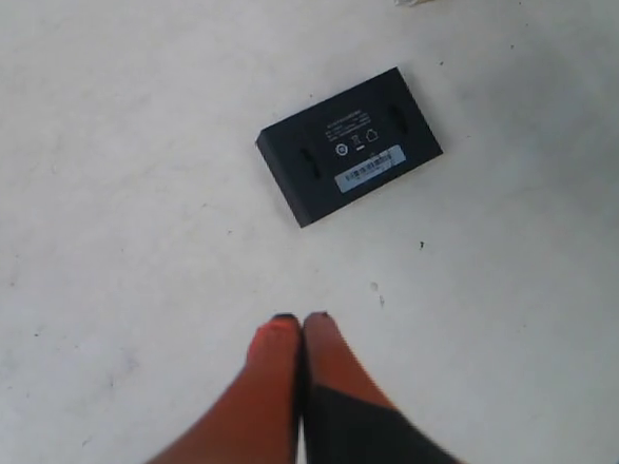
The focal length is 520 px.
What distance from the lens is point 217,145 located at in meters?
0.269

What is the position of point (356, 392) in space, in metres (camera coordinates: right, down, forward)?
(0.008, 0.026, 0.084)

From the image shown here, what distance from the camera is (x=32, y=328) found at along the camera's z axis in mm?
240

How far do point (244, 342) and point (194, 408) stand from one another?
0.038 m

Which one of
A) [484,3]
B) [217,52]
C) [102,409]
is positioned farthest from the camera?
[484,3]

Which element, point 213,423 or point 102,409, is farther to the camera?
point 102,409

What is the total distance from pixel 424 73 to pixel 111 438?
0.252m

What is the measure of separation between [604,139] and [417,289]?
0.515ft

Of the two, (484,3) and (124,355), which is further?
(484,3)

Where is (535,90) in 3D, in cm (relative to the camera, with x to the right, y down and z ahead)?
(13.7, -8.6, 31.8)

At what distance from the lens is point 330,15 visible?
29.2cm

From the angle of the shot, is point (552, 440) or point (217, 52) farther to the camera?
point (552, 440)

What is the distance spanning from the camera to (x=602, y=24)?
336 millimetres

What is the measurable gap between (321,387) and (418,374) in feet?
0.689

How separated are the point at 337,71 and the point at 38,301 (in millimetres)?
193

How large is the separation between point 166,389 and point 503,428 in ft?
0.592

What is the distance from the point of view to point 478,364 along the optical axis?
29.1cm

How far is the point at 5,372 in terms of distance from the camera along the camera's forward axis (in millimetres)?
236

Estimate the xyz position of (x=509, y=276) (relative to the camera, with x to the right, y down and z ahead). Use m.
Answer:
(0.114, 0.025, 0.301)

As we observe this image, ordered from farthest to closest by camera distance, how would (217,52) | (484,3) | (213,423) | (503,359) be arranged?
(484,3), (503,359), (217,52), (213,423)

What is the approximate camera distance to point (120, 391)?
24.6 centimetres

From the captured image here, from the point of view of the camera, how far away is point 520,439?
0.958 ft

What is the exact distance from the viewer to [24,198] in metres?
0.245
